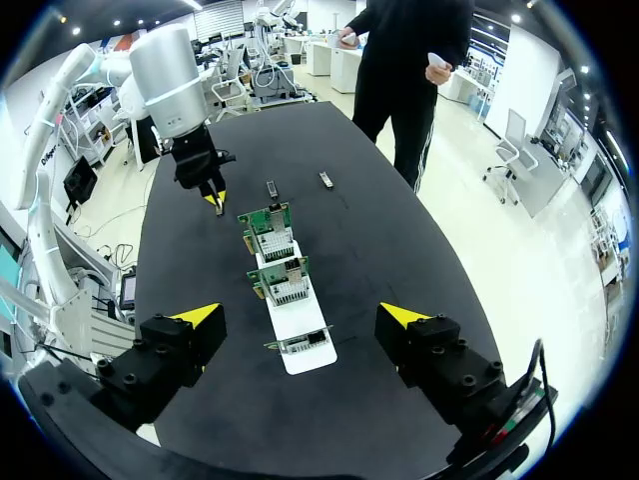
Input: what is distance of the grey metal port housing seen at <294, 275> to the camera
(Unit: centimeters) Format: JSON
Output: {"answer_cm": 22.4}
Input: How far does the point at <394, 248> sit from the point at <157, 246> (centimeters)? Format: JSON
Output: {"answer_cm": 51.0}
Input: Say which is more distant from the camera: the point at <429, 186> or the point at <423, 96>. Format: JSON
Output: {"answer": "point at <429, 186>"}
Input: Check whether the point at <327, 260> lies at a greater depth than the point at <431, 173>. Format: JSON
Output: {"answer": false}
Input: which of the point at <157, 246> and the point at <338, 399> does the camera see from farther away
Format: JSON
Output: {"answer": "point at <157, 246>"}
Input: Work out how far the point at <394, 248> is from the camera's viewpoint. (Unit: centimeters) Format: JSON
Output: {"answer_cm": 37.9}
